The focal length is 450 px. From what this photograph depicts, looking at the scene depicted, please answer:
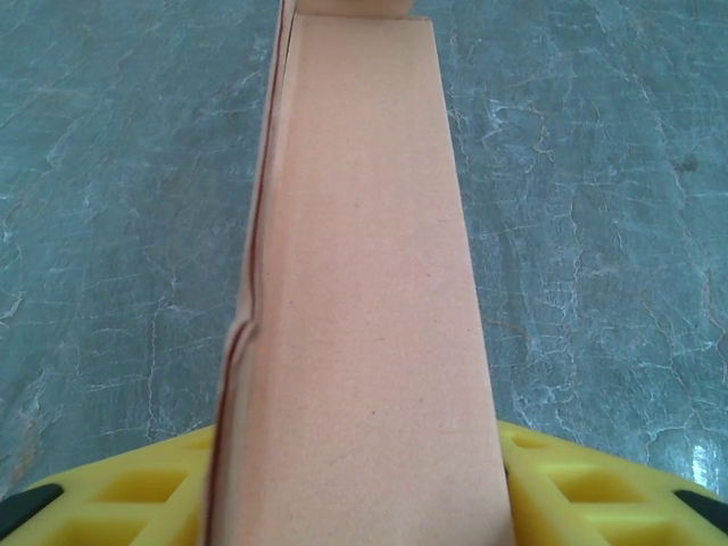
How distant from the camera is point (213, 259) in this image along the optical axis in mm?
205

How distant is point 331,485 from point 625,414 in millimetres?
147

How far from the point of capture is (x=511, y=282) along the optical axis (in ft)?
0.644

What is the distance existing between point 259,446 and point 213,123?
0.226 metres

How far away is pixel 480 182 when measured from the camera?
0.743ft

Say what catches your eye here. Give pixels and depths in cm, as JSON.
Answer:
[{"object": "box", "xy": [364, 284], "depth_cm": 8.3}]

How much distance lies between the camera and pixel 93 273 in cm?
20.2

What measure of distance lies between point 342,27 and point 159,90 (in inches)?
7.42

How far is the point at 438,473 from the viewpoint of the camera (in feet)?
0.217

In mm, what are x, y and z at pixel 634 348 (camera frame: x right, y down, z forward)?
(112, 30, 180)

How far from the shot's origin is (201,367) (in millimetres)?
178

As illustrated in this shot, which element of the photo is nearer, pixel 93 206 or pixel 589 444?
pixel 589 444

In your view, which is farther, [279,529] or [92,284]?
[92,284]

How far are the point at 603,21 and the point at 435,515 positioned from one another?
1.149ft

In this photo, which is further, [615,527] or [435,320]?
[435,320]

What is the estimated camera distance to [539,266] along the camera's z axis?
200 mm

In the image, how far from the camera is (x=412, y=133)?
0.105 m

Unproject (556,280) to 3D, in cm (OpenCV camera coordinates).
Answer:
(8.7, 0.3, 19.7)
